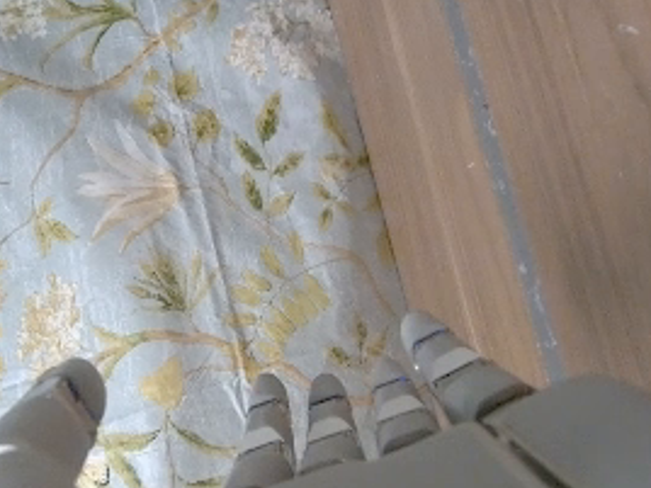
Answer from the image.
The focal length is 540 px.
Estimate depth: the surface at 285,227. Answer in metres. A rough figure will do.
0.51 m

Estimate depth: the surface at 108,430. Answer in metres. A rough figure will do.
0.44 m

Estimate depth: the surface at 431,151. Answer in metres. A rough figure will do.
0.37 m

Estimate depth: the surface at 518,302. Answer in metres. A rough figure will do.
0.28 m

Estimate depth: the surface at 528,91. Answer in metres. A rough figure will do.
0.24 m

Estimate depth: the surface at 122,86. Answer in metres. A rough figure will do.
0.56 m

